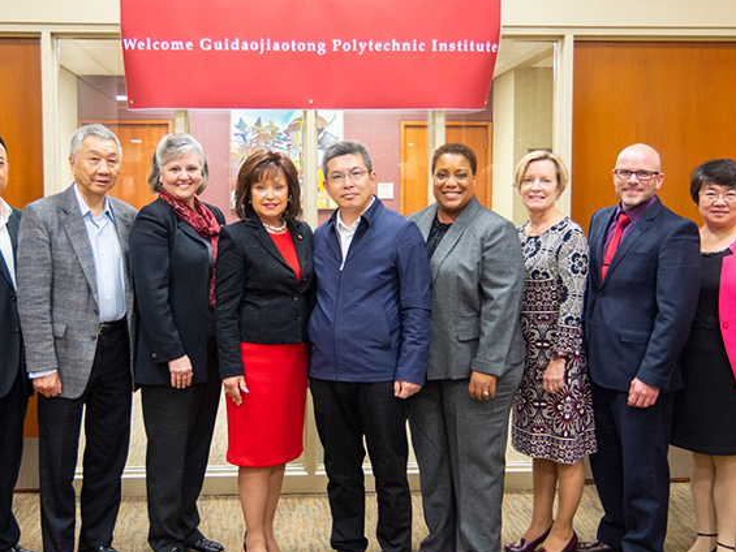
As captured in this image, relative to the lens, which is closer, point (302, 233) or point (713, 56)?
point (302, 233)

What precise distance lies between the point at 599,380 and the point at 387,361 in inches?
36.4

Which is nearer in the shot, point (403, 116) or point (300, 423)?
point (300, 423)

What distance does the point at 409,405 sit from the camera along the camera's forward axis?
3209 mm

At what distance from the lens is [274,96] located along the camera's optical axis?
4.08m

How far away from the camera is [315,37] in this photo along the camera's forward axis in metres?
4.05

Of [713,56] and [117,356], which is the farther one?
[713,56]

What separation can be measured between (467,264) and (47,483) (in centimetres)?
190

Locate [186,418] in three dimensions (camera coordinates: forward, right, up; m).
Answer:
(3.17, -0.75, -0.59)

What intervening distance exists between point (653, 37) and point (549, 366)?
2.20 m

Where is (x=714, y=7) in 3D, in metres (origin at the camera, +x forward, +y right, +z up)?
(4.36, 1.86, 1.45)

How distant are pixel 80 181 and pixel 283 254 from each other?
895mm

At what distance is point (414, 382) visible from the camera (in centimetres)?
294

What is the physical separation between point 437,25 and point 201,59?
124 centimetres

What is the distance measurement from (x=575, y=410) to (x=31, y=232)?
2.28m

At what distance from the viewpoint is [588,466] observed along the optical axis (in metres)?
4.59

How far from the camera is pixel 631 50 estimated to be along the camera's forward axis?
4399 mm

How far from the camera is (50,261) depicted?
117 inches

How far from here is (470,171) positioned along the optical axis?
308 cm

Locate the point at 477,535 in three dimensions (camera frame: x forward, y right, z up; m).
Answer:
(3.14, 0.44, -1.05)

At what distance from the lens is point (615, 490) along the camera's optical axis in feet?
11.3
